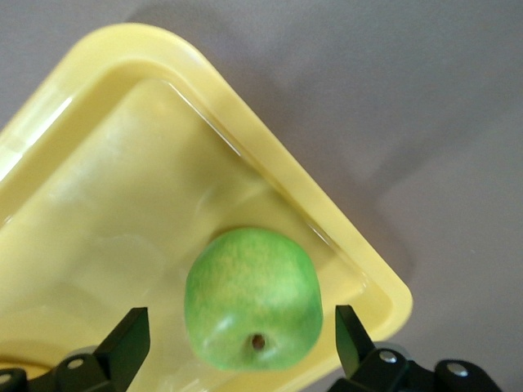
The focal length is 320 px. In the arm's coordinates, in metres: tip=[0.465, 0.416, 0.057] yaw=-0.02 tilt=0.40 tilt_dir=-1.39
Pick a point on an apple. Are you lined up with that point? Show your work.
Apple: pixel (255, 314)
Going straight down, the gripper lands at: (242, 312)
Error right in the image ~ 0.006 m
Error up in the image ~ 0.006 m
Image right, in the arm's axes = (cos(yaw), sin(yaw)) = (cos(-0.02), sin(-0.02)) = (1.000, -0.020)
Image up, in the arm's axes = (-sin(yaw), cos(yaw)) = (0.020, 1.000)
Move = error right * image right + error up * image up = 0.006 * (1.000, -0.020) + 0.006 * (0.020, 1.000) = (0.006, 0.006) m
Goal = tip + move = (0.465, 0.416) + (0.006, 0.006) = (0.471, 0.422) m
Length of the move = sqrt(0.006**2 + 0.006**2) = 0.008 m
Lined up (within 0.02 m)? 0.008 < 0.02, so yes
